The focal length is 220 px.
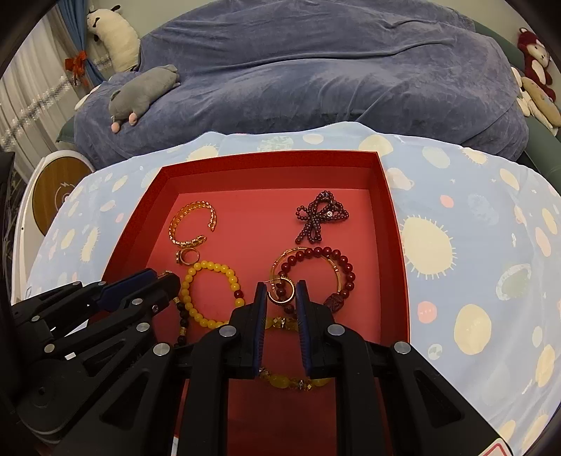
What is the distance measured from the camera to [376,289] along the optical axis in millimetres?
158

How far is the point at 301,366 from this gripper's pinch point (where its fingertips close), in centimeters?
5.9

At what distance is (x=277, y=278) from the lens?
0.578ft

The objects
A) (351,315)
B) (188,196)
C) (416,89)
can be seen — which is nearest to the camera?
(351,315)

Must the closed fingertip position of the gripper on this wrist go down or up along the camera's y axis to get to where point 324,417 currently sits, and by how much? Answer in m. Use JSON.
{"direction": "down", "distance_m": 0.091}

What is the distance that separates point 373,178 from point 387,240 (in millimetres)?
73

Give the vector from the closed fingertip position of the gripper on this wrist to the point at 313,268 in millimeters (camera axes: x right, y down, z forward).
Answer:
(25, -9, 50)

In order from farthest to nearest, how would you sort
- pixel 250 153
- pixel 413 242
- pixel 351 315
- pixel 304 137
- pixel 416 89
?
1. pixel 416 89
2. pixel 304 137
3. pixel 250 153
4. pixel 413 242
5. pixel 351 315

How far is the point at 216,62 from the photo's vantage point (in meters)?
0.84

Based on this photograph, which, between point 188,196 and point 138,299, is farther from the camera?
point 188,196

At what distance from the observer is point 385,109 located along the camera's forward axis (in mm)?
560

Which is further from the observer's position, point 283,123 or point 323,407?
point 283,123

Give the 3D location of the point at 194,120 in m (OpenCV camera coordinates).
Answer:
(-0.323, -0.426, 0.678)

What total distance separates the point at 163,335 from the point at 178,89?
1124 mm

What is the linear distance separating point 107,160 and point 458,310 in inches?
52.69

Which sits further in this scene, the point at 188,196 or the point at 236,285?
the point at 188,196

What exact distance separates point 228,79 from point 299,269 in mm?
920

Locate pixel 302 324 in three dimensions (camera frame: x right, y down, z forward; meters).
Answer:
(0.009, 0.036, 0.083)

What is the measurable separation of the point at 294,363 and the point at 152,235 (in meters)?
0.20

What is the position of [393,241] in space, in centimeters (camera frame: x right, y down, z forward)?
(7.7, 0.4, 13.7)

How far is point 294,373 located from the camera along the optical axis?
134 millimetres

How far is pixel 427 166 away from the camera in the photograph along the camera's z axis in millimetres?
227

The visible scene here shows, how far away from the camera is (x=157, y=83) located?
739mm

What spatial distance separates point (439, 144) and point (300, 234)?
0.27 meters

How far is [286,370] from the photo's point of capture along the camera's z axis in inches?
5.33

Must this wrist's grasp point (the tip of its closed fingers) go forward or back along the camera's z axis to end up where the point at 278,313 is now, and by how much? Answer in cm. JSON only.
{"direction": "forward", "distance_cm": 3.3}

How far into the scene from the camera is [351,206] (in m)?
0.21
